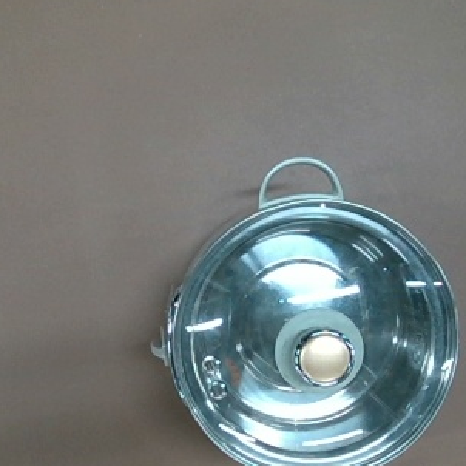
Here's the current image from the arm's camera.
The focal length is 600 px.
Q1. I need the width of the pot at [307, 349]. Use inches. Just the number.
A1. 9.5

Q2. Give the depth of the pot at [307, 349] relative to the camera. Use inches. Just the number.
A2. 17.6

